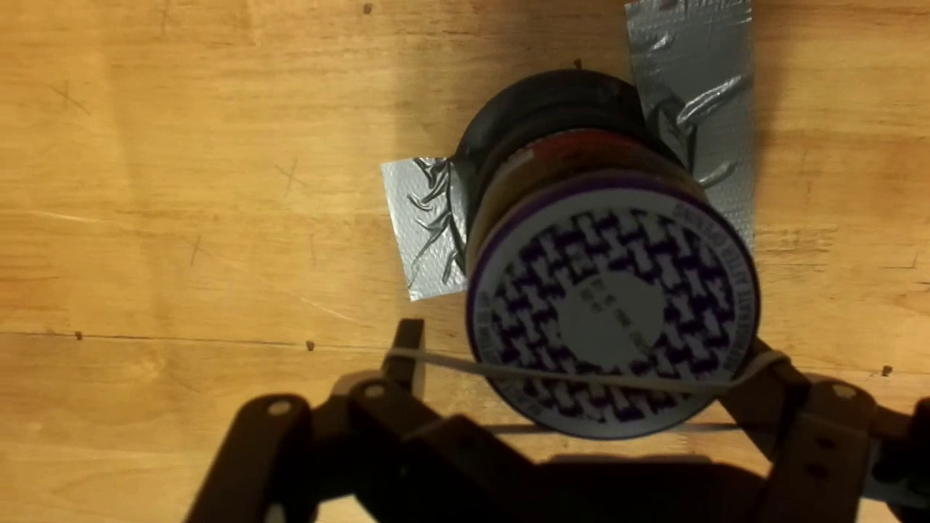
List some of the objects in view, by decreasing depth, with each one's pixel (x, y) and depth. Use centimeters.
silver duct tape: [426, 200], 25.7 cm
silver duct tape: [692, 64], 22.5 cm
black round base: [533, 108], 22.4 cm
jar with purple lid: [591, 248], 11.6 cm

